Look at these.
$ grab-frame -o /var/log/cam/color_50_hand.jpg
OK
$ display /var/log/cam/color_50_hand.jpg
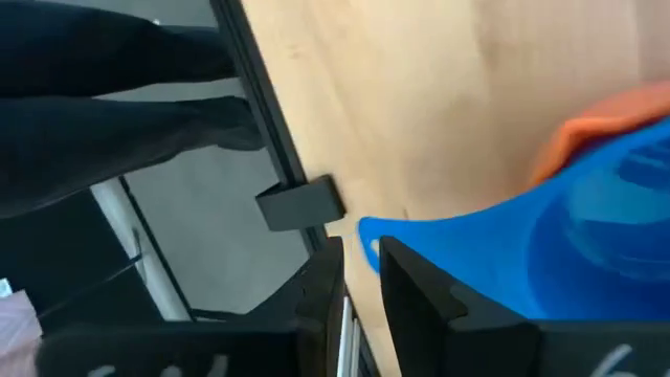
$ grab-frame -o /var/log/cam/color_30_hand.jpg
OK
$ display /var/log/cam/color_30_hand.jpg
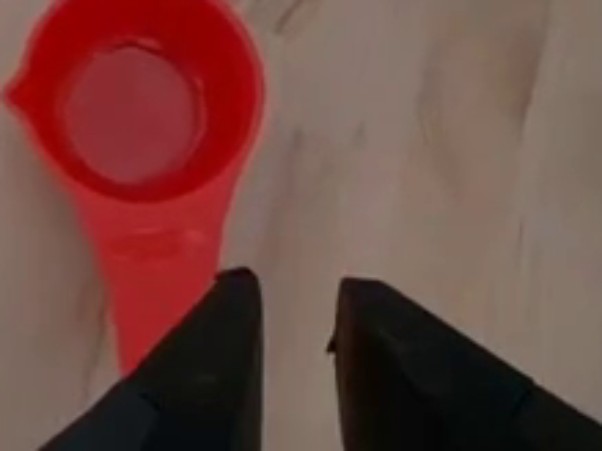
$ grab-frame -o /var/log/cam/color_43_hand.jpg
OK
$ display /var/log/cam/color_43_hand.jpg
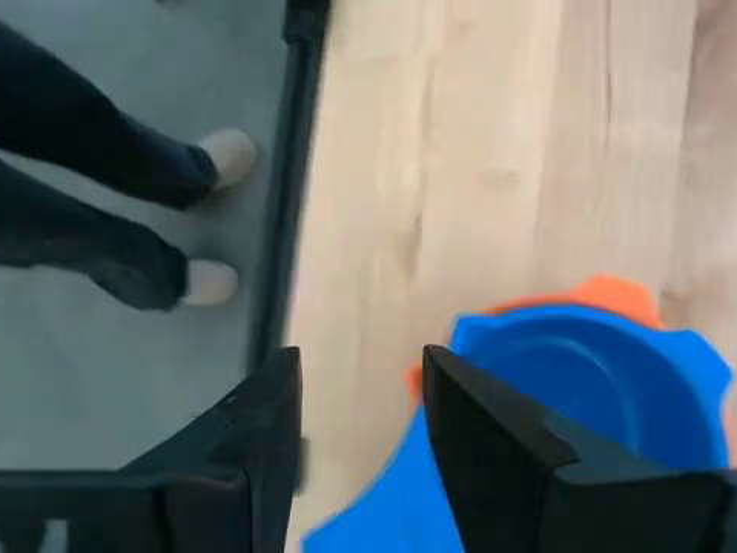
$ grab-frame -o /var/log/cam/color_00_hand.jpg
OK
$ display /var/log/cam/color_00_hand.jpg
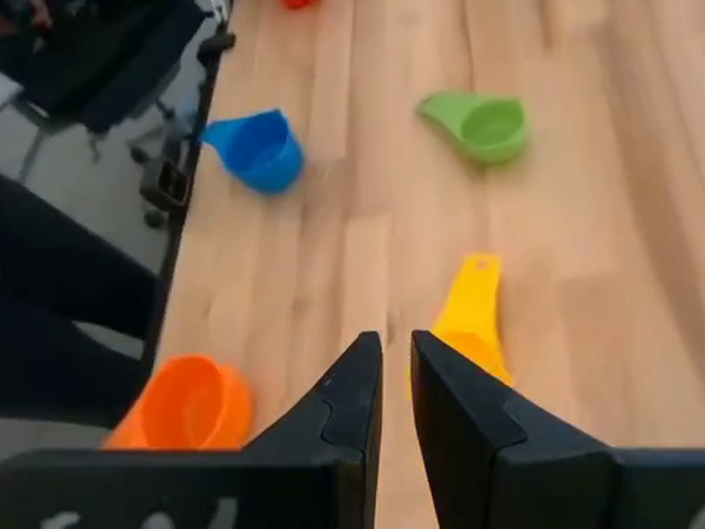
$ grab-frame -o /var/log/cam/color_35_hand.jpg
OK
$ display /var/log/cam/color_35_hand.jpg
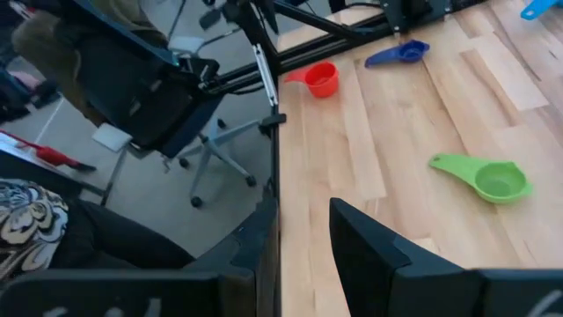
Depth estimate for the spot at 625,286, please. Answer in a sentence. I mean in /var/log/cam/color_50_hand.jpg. It's about 5 inches away.
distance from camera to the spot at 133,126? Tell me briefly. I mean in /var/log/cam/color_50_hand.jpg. Depth: 27 inches.
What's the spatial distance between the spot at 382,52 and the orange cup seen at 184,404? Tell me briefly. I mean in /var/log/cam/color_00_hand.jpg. Just about 17 inches.
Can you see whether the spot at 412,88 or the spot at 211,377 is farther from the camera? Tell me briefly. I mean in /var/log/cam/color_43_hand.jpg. The spot at 211,377.
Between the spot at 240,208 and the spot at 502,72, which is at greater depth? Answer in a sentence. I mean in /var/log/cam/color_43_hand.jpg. The spot at 240,208 is further.
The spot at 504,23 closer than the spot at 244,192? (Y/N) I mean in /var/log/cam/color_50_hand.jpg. Y
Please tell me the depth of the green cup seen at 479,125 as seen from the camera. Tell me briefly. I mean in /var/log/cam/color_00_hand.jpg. Depth: 17 inches.
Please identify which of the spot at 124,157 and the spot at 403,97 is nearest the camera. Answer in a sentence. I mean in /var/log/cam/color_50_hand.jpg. The spot at 403,97 is the nearer one.
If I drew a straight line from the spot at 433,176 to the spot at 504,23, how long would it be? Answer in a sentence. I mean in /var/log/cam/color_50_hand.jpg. It's about 3 inches.
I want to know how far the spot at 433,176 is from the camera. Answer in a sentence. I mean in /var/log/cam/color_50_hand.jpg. It's about 6 inches away.
